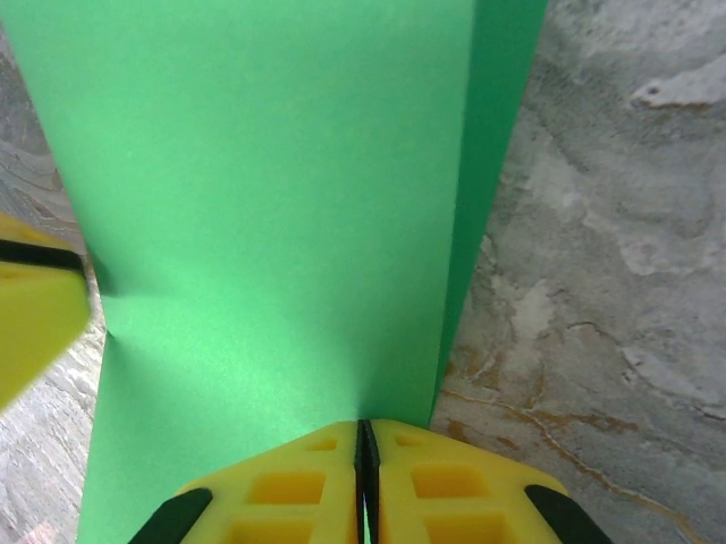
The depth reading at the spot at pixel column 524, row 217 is 67 millimetres.
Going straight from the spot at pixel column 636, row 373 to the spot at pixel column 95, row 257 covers 126 millimetres.
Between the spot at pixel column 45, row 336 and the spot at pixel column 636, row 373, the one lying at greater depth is the spot at pixel column 45, row 336.
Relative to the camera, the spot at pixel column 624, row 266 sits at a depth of 62 millimetres.
